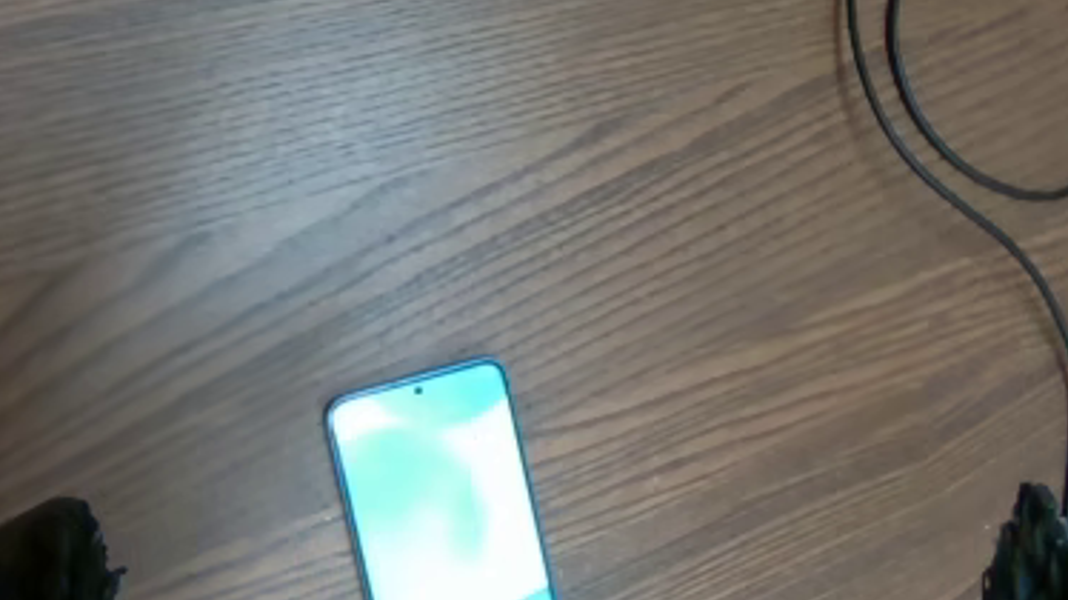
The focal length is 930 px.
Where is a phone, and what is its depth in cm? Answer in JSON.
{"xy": [421, 432], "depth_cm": 37.7}
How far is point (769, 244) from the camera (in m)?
0.452
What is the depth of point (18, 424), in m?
0.332
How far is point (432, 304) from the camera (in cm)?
38.9
